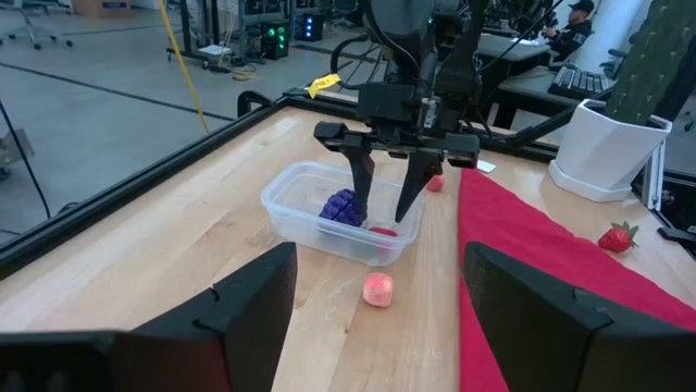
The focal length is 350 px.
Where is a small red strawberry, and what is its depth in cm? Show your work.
Location: (614, 241)
Endpoints: (617, 252), (619, 224)
Size in the image = sqrt((619 - 617)^2 + (252 - 224)^2) = 28 px
True size ≈ 3.7 cm
Depth = focal length * true size / size in the image = 350 * 3.7 / 28 = 46.2 cm
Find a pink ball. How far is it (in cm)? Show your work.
Location: (377, 288)
Endpoints: (377, 272), (377, 306)
Size in the image = 306 - 272 = 34 px
True size ≈ 3.1 cm
Depth = focal length * true size / size in the image = 350 * 3.1 / 34 = 31.9 cm
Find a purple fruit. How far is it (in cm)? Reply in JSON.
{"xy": [339, 211], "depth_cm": 39.7}
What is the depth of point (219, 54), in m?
3.914
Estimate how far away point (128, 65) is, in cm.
383.2
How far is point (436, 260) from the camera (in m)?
0.403
